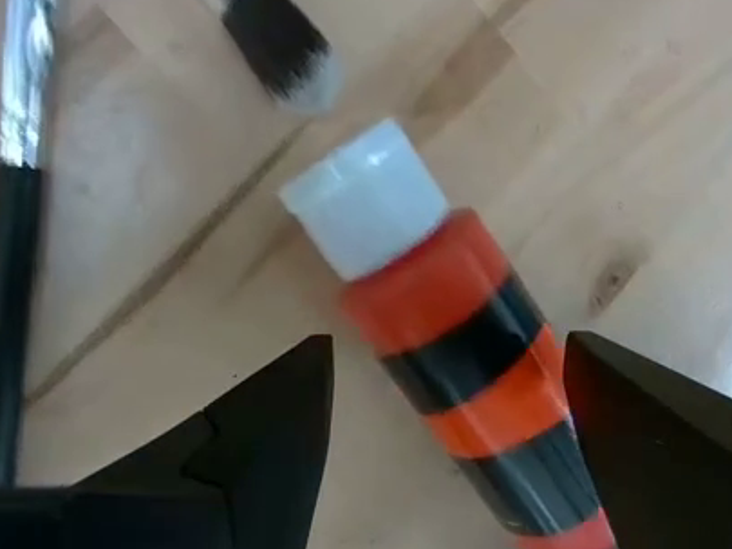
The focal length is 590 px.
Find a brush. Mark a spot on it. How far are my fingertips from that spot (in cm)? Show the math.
Where the fingertips would meet: at (465, 364), depth ≈ 10.9 cm
Brush: at (284, 46), depth ≈ 11.4 cm
Ahead = object depth - fingertip depth = 11.4 - 10.9 = 0.5 cm
Right of the fingertips ≈ -3.4 cm
Down from the fingertips ≈ -6.1 cm
Distance = √(ahead² + right² + down²) = √(0.5² + (-3.4)² + (-6.1)²) = 7.0 cm
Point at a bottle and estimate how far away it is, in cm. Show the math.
Location: (440, 307)
Opposite edges: (407, 397), (534, 307)
Size in pixels = √((534 - 407)² + (397 - 307)²) = 156 px
Real size ≈ 3.0 cm
Depth = focal length · real size / size in pixels = 590 · 3.0 / 156 = 11.3 cm
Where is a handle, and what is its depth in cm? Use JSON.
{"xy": [18, 181], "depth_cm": 10.8}
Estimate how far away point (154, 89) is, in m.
0.119
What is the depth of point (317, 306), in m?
0.133
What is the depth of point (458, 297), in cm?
10.7
